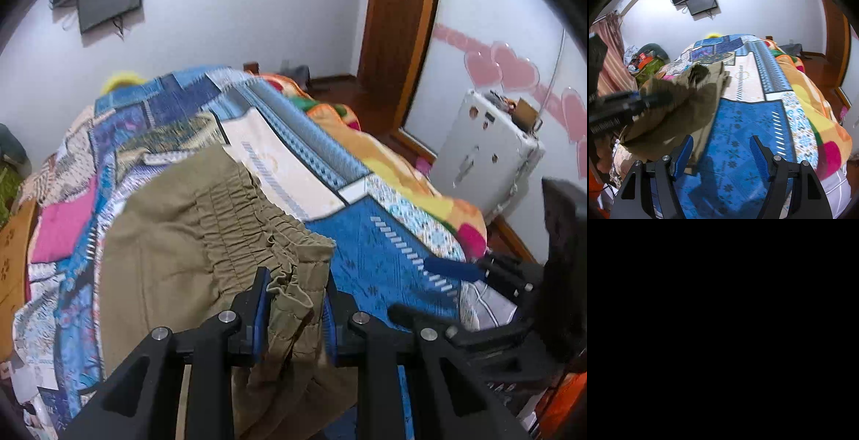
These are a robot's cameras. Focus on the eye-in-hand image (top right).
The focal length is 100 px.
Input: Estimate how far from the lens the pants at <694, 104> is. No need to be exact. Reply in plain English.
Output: Measured from the camera, the pants at <694, 104> is 21 cm away.
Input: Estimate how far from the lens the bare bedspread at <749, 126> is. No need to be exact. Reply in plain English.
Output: Measured from the camera, the bare bedspread at <749, 126> is 19 cm away.
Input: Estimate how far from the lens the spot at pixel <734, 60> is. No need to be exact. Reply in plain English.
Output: Measured from the camera, the spot at pixel <734, 60> is 41 cm away.
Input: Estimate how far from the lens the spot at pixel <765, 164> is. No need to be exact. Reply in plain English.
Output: Measured from the camera, the spot at pixel <765, 164> is 7 cm away.
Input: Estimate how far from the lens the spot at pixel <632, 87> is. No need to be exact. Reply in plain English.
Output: Measured from the camera, the spot at pixel <632, 87> is 128 cm away.
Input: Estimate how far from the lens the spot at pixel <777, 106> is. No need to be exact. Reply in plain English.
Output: Measured from the camera, the spot at pixel <777, 106> is 21 cm away.
